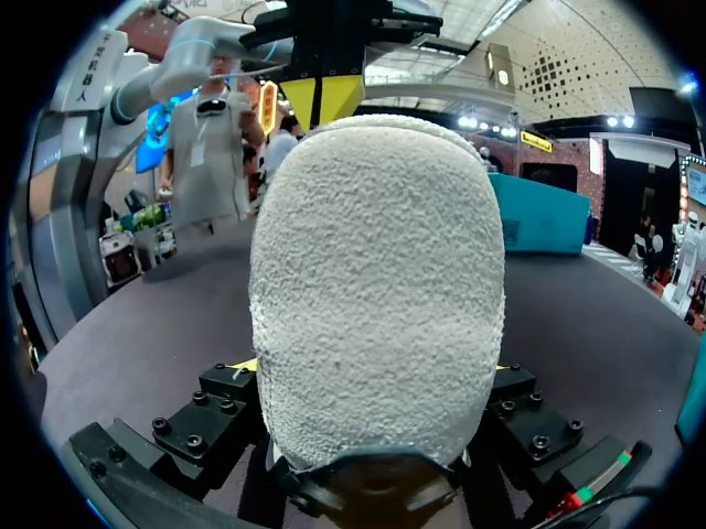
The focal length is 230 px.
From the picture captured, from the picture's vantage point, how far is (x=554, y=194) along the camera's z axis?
334 mm

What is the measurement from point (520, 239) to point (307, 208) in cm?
43.8

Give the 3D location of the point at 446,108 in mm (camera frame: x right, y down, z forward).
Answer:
(2109, -4426, 4937)

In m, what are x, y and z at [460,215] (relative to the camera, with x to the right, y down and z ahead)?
(0.022, -0.014, 0.053)

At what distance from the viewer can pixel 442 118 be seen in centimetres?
512.3

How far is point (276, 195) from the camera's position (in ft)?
0.183

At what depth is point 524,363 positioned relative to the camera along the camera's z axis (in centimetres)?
13.2

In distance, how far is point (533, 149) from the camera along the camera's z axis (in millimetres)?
4333

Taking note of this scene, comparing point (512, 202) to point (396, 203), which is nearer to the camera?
point (396, 203)

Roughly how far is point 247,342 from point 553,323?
27.6cm

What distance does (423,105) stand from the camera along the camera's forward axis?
16.685 feet

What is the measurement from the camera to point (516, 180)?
1.068 feet

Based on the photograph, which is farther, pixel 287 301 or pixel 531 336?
pixel 531 336

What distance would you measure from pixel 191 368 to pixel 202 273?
0.211 meters

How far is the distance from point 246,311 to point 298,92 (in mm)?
189

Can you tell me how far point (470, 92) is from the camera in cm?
435.0

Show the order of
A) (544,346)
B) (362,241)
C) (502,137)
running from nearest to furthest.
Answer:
(362,241), (544,346), (502,137)

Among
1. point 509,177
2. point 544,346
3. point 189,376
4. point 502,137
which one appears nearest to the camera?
point 189,376

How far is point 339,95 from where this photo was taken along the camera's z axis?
0.088 meters

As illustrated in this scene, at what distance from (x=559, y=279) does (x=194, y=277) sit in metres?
0.541

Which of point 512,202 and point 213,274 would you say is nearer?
point 213,274

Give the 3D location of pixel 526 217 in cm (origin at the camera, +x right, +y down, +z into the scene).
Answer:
(29.4, -9.9, 35.2)

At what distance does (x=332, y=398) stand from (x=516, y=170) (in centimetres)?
663.3
